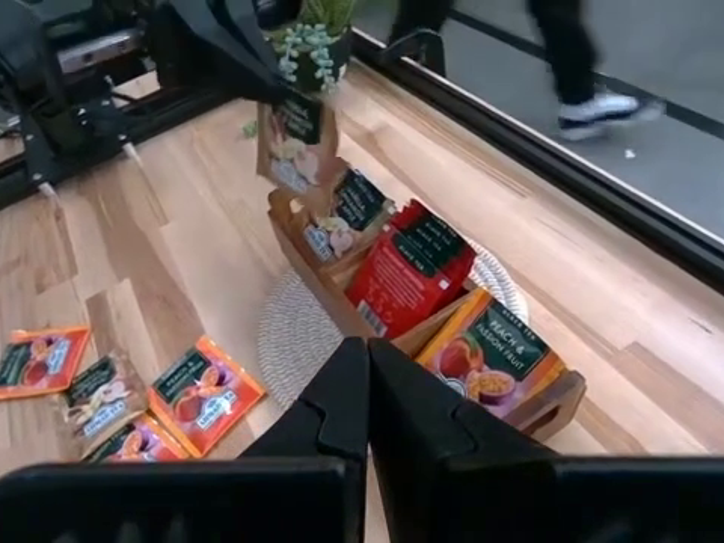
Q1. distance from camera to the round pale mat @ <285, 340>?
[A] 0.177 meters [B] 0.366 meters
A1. B

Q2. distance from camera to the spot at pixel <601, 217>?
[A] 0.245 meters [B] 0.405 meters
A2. B

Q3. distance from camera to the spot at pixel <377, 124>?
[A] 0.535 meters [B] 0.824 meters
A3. A

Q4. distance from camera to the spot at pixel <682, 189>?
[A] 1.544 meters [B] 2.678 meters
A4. A

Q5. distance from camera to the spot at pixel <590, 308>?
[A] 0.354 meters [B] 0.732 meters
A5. A

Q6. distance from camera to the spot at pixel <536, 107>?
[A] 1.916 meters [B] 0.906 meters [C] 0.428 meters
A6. A

